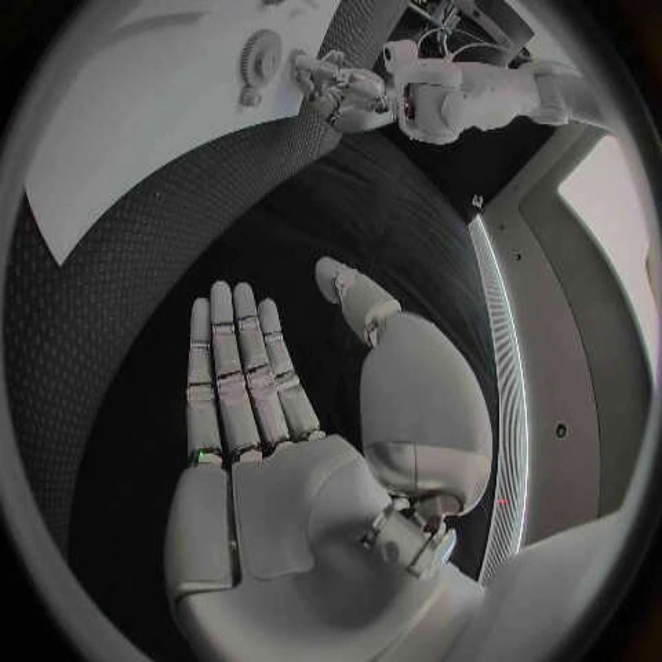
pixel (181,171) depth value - 137 mm
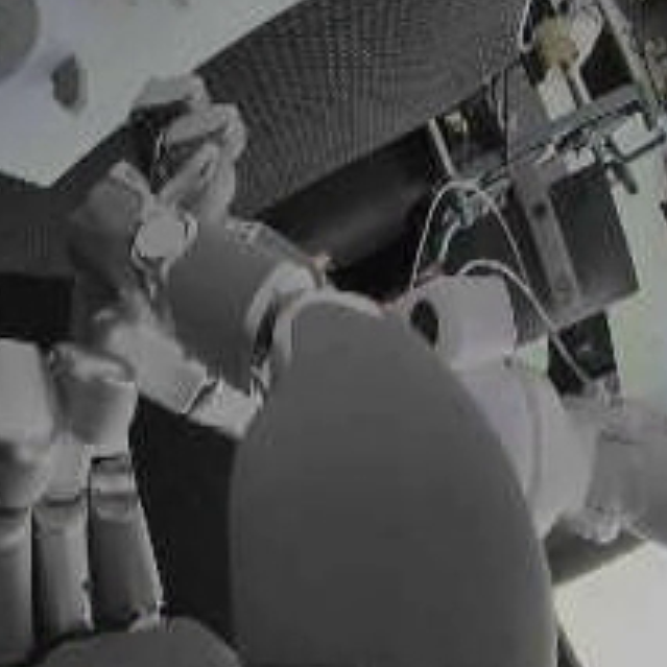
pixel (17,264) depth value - 372 mm
